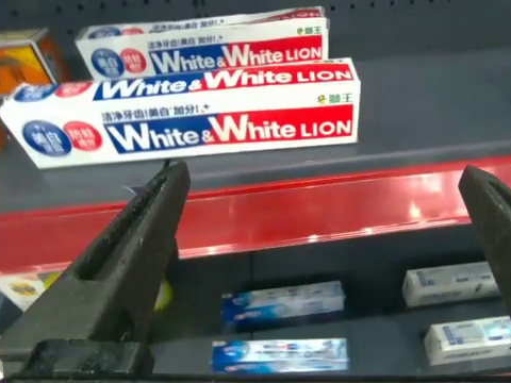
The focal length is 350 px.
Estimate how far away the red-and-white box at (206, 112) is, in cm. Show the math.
Actual size ≈ 20.7 cm
Endpoints: (9, 128), (359, 100)
Size in pixels = √((359 − 9)² + (128 − 100)²) = 351 px
Depth = focal length × actual size / size in pixels = 350 × 20.7 / 351 = 20.6 cm
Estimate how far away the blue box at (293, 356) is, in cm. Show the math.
Actual size ≈ 19.9 cm
Endpoints: (212, 358), (346, 355)
Size in pixels = √((346 − 212)² + (358 − 355)²) = 134 px
Depth = focal length × actual size / size in pixels = 350 × 19.9 / 134 = 52.0 cm
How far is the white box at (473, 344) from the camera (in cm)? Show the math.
Actual size ≈ 5.7 cm
Endpoints: (470, 320), (475, 359)
Size in pixels = √((475 − 470)² + (359 − 320)²) = 39 px
Depth = focal length × actual size / size in pixels = 350 × 5.7 / 39 = 51.2 cm
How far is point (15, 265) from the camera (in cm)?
20.6
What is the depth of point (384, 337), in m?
0.562
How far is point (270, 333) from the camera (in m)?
0.569
